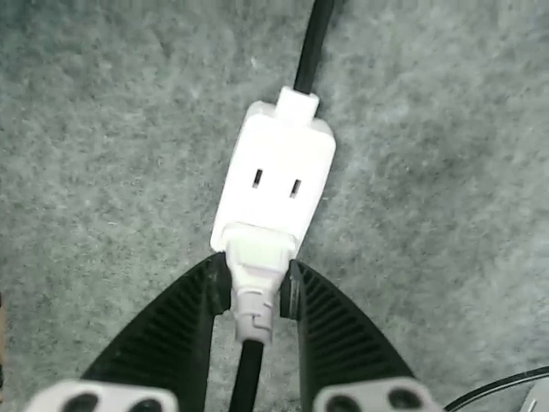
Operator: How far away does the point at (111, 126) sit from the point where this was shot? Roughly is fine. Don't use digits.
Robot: five inches
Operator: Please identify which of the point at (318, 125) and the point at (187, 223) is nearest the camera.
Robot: the point at (318, 125)
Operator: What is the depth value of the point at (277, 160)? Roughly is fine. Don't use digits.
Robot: four inches
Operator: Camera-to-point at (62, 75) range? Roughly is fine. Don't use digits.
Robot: five inches
